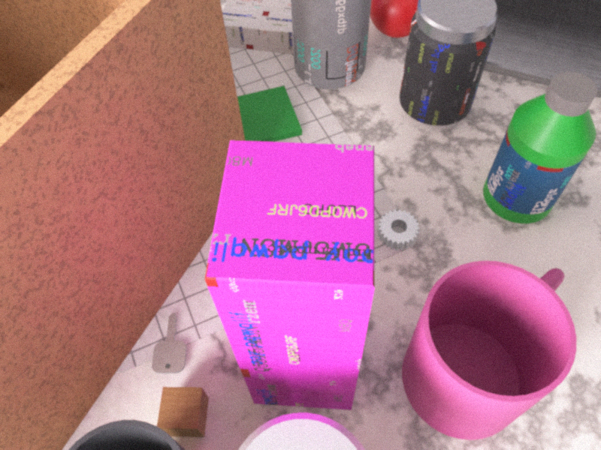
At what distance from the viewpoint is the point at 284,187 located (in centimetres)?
24.7

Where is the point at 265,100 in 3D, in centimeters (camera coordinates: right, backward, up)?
(-3.4, -54.0, 12.2)

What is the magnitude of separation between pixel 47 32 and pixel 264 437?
366 mm

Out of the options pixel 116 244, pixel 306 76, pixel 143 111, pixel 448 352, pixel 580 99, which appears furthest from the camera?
pixel 306 76

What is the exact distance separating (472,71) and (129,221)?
311mm

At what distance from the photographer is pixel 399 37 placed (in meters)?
0.60

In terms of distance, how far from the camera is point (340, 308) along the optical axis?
239 millimetres

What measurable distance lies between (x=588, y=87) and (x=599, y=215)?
0.14 m

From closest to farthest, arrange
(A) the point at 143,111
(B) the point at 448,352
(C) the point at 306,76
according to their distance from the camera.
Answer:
(A) the point at 143,111
(B) the point at 448,352
(C) the point at 306,76

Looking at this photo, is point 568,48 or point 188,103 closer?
point 188,103

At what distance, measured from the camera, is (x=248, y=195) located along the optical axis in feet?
0.80

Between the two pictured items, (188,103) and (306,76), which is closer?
(188,103)

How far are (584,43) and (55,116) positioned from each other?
0.53 m

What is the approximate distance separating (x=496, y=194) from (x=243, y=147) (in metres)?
0.27

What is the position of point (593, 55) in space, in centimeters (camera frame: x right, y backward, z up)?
(29.6, -55.4, 17.1)

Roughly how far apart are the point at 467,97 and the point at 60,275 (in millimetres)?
371

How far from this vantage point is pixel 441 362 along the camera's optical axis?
0.30 meters

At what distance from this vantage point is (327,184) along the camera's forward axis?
0.25m

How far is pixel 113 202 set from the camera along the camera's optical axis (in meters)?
0.32

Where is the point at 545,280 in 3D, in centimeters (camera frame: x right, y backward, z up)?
(15.2, -34.1, -3.4)

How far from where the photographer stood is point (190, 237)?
0.43m

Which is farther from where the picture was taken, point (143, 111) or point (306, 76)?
point (306, 76)

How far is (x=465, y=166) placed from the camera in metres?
0.50
